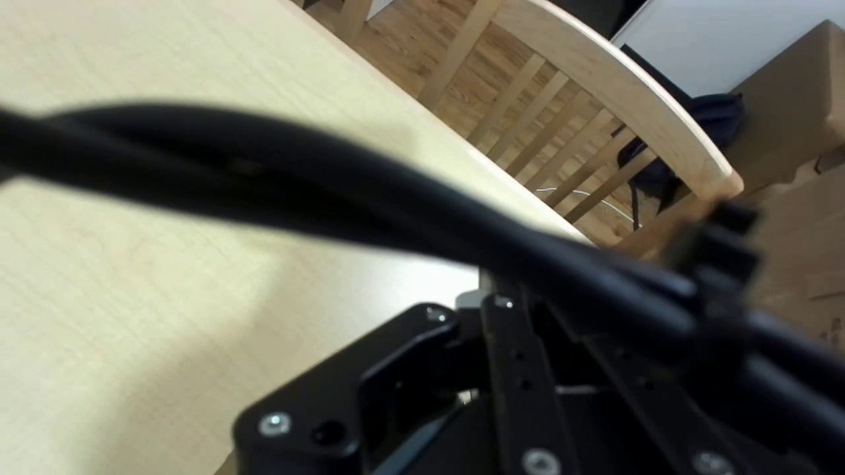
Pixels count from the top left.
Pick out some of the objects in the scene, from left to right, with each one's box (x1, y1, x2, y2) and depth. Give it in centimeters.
- wooden chair: [418, 0, 743, 255]; 60.4 cm
- dark blue backpack: [617, 94, 746, 230]; 185.6 cm

